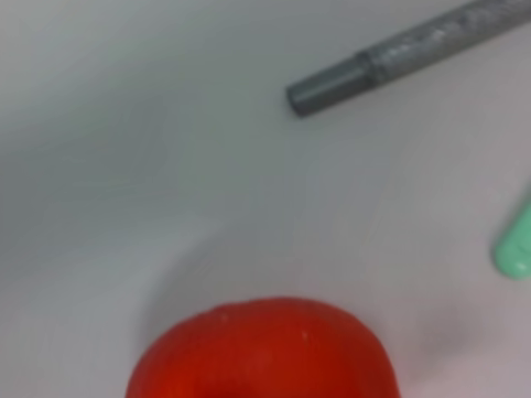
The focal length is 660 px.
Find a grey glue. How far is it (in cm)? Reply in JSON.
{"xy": [420, 42], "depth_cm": 25.2}
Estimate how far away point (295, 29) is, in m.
0.274
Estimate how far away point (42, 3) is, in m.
0.301
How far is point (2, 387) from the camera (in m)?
0.260
